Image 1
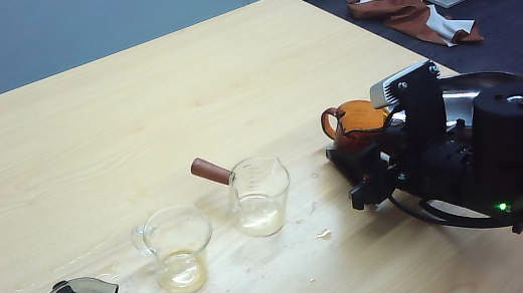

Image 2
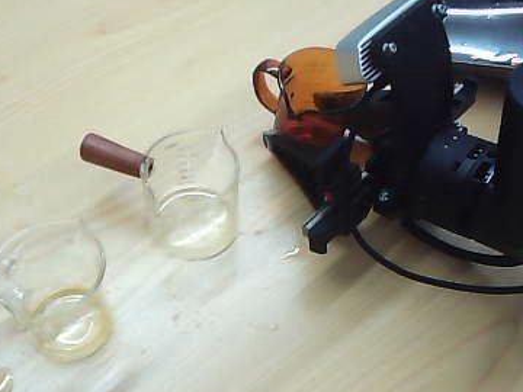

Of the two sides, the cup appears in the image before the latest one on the left.
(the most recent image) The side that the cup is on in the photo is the left.
